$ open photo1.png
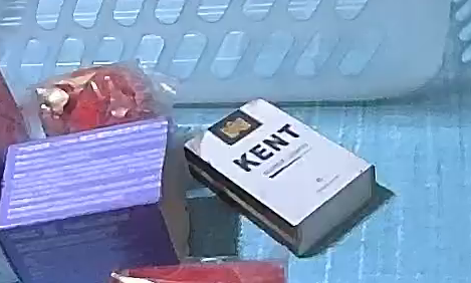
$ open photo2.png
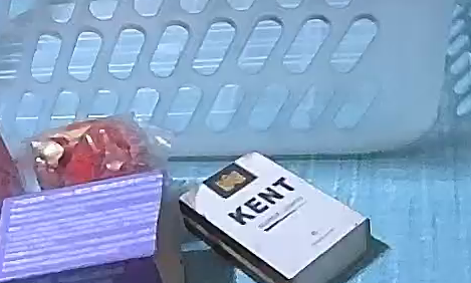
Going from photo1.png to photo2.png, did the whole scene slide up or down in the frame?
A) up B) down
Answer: B
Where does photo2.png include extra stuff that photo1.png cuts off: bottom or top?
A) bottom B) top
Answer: B
